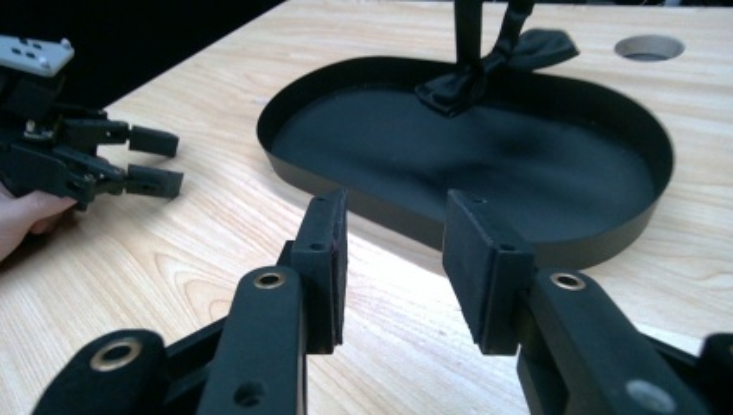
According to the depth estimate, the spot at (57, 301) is 26.3 cm from the camera.
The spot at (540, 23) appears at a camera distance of 39.5 cm.
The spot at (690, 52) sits 30.6 cm from the camera.
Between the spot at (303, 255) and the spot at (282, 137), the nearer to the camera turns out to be the spot at (303, 255).
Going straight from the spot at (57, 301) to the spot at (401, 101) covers 30.8 cm.
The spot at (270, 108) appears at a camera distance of 33.6 cm.
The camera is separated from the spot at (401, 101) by 34.2 cm.
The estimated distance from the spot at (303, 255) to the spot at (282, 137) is 28.8 cm.
